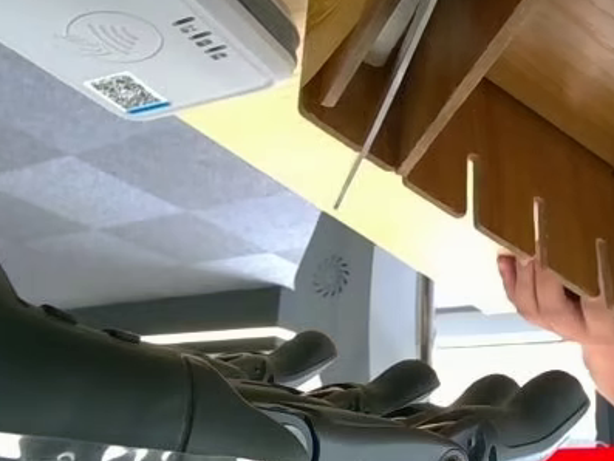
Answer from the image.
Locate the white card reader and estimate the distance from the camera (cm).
x=119, y=19, 22.1 cm
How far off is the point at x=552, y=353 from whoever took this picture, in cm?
The point at x=552, y=353 sits 340.5 cm from the camera.
